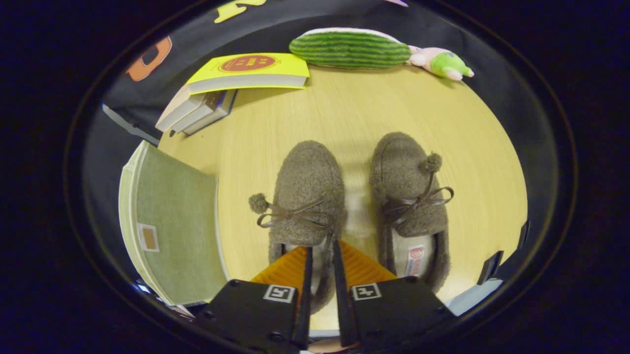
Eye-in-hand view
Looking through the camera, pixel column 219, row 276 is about 19.3 centimetres away.
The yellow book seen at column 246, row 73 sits 22.2 centimetres from the camera.
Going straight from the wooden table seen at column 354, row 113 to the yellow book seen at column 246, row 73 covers 23.6 centimetres.
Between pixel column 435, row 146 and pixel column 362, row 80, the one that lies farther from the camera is pixel column 362, row 80.
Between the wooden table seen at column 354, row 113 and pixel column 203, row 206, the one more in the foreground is pixel column 203, row 206.
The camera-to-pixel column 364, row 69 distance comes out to 30.4 centimetres.
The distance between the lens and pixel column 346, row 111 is 26.0 centimetres.
